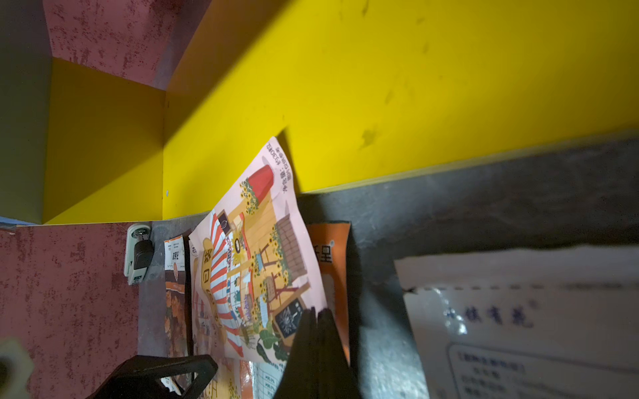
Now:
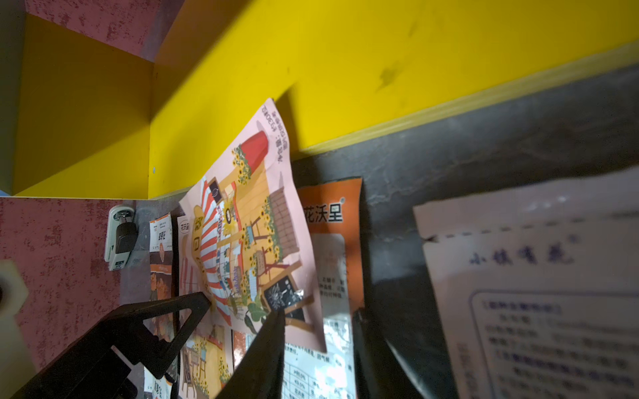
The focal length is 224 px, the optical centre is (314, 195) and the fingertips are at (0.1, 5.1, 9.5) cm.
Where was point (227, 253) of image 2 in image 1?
[237, 282]
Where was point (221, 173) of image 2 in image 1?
[230, 205]
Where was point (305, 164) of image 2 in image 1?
[302, 202]
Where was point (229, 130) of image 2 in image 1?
[235, 166]
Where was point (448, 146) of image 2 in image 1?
[426, 202]
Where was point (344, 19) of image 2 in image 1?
[331, 79]
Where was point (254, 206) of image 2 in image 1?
[262, 235]
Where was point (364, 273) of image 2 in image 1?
[351, 314]
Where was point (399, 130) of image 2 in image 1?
[382, 182]
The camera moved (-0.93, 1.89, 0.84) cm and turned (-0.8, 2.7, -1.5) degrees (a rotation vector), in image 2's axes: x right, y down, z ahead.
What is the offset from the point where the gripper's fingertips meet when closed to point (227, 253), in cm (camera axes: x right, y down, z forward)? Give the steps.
In image 1: (237, 282)
Lens distortion: small, but non-square pixels can throw off triangulation
Depth ≈ 15.8 cm
Right of the camera ≈ -6.2 cm
Down from the camera ≈ 3.9 cm
From the fingertips = (right, down, depth) − fingertips = (-6.2, 3.9, 15.8) − (0.1, 5.1, 9.5) = (-6.3, -1.2, 6.3) cm
Between the fingers? no
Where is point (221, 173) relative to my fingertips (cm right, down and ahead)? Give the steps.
In image 1: (230, 205)
Lens distortion: small, but non-square pixels can throw off triangulation
Depth ≈ 16.2 cm
Right of the camera = (x − centre x) × depth ÷ focal length = (221 − 314) × 16.2 ÷ 224 = -6.7 cm
Down from the camera = (y − centre y) × depth ÷ focal length = (173 − 195) × 16.2 ÷ 224 = -1.6 cm
From the fingertips = (right, down, depth) − fingertips = (-6.7, -1.6, 16.2) − (0.1, 5.1, 9.5) = (-6.8, -6.7, 6.7) cm
Between the fingers? no
